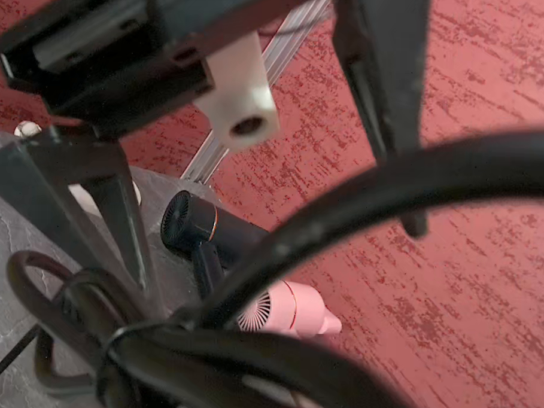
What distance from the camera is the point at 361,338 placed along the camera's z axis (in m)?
0.60

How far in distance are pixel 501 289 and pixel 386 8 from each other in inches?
19.52

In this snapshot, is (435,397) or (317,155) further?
(317,155)

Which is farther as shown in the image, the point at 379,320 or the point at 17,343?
the point at 379,320

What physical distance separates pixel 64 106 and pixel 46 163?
24 mm

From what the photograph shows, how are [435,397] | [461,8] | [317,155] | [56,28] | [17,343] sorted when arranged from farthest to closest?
[317,155] > [461,8] > [435,397] > [17,343] > [56,28]

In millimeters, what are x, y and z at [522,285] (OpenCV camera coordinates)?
(280, 87, 505)

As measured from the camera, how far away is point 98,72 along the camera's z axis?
129mm

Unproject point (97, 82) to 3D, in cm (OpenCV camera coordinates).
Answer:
(-5.9, -3.8, 13.0)

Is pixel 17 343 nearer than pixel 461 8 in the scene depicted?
Yes

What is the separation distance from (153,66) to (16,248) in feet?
0.89

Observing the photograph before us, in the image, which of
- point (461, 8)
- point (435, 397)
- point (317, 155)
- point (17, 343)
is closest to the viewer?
point (17, 343)

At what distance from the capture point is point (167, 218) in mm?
504

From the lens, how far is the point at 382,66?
10.8cm

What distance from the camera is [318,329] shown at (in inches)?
20.19

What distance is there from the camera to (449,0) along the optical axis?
0.59 metres

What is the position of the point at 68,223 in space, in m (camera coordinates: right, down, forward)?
(-0.064, 0.006, 0.119)

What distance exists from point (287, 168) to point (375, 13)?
596 millimetres

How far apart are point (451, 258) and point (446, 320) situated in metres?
0.07

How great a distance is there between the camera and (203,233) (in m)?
0.48

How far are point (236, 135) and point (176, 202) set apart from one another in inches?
11.43

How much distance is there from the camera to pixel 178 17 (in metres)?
0.10

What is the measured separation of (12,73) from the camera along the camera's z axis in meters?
0.11
